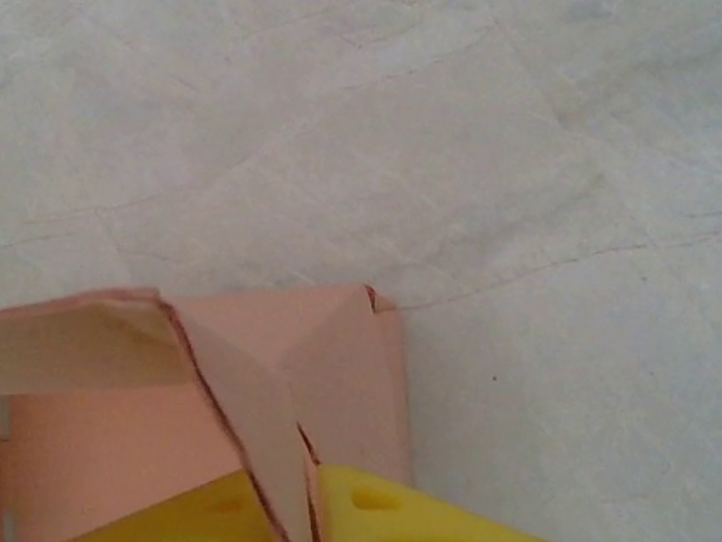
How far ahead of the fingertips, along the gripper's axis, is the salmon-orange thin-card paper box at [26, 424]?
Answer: 4.8 in
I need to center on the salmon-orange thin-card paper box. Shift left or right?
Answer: Left
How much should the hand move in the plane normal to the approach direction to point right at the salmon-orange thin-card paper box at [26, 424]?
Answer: 3.8 in to the left, 3.7 in down
